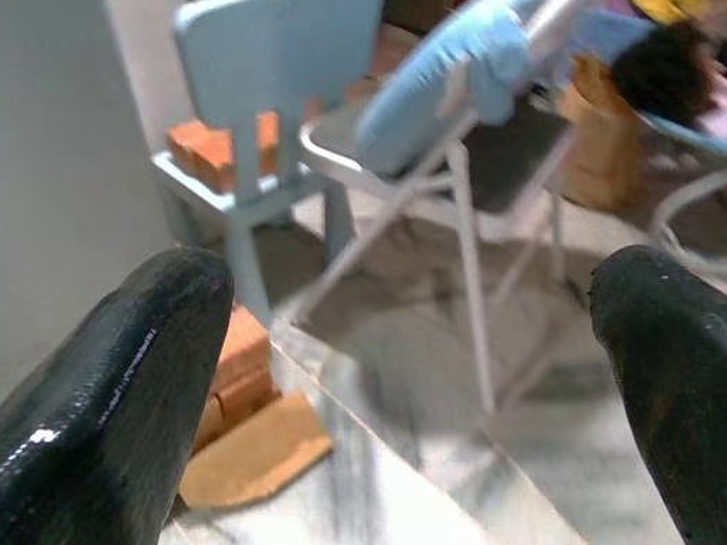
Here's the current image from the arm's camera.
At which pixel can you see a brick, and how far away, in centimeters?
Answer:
(x=211, y=147), 100 centimetres
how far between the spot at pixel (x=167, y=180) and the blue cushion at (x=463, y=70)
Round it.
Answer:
68 centimetres
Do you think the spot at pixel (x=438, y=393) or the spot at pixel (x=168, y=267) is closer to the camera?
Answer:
the spot at pixel (x=168, y=267)
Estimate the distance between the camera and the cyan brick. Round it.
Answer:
I don't see any cyan brick in this image.
